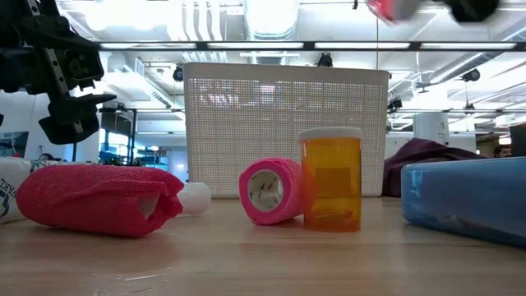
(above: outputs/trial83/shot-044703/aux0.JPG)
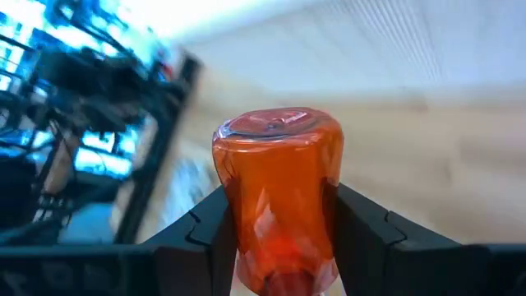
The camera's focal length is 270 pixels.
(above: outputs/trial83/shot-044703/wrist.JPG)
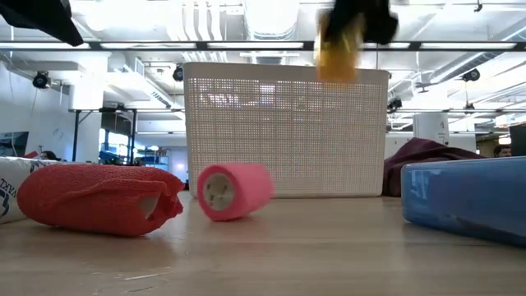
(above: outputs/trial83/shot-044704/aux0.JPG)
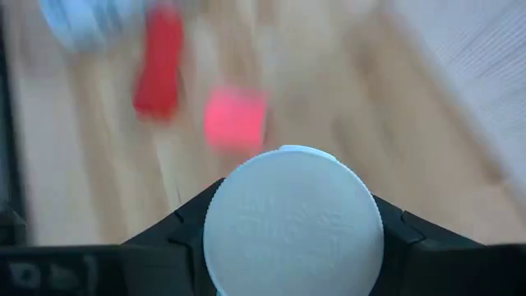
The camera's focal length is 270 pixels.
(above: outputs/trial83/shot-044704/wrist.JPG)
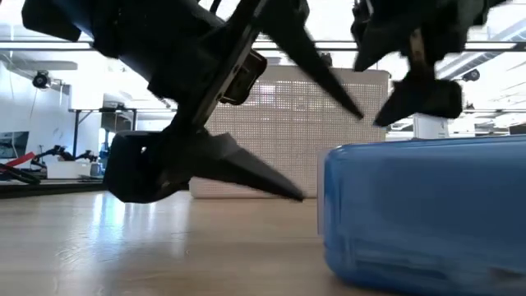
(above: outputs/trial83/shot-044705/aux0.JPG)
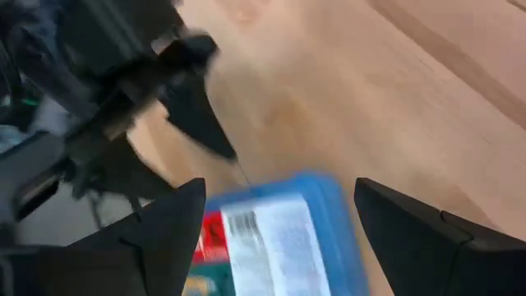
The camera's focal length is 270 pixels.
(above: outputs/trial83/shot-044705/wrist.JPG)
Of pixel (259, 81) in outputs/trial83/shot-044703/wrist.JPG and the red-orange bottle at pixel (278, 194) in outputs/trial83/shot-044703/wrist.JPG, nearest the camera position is the red-orange bottle at pixel (278, 194) in outputs/trial83/shot-044703/wrist.JPG.
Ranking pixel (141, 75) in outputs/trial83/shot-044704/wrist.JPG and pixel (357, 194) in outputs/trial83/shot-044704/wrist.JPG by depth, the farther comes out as pixel (141, 75) in outputs/trial83/shot-044704/wrist.JPG.
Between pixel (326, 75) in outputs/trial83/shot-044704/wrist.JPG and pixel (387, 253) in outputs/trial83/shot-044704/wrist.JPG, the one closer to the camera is pixel (387, 253) in outputs/trial83/shot-044704/wrist.JPG.
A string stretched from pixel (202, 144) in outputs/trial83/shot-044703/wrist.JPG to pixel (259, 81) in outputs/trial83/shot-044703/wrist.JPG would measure 18.1 cm.
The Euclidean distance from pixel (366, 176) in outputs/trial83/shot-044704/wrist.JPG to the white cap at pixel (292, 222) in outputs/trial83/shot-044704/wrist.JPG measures 21.1 cm.
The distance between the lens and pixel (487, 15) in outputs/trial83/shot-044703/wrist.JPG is 29.4 cm.
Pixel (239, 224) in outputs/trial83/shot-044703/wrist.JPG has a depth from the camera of 8.8 cm.
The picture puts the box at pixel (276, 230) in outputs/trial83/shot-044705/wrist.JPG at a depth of 17.5 cm.
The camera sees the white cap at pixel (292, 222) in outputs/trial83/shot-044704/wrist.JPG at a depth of 6.4 cm.
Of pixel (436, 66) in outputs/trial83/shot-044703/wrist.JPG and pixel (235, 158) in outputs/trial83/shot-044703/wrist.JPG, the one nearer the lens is pixel (235, 158) in outputs/trial83/shot-044703/wrist.JPG.
